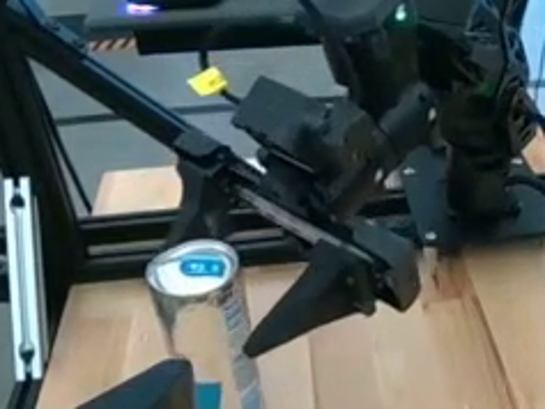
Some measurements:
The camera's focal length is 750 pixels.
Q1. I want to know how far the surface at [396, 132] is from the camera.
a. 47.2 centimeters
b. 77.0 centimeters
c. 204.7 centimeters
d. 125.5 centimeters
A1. a

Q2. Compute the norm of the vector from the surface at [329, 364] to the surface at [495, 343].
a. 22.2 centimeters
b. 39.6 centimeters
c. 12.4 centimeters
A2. c

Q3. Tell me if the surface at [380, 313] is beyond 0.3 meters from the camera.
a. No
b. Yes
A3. b

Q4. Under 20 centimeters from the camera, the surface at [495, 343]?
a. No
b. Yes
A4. a

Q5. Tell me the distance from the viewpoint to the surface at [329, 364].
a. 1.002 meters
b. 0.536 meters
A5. b

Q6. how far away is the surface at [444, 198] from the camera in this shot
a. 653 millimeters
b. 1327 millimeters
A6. a

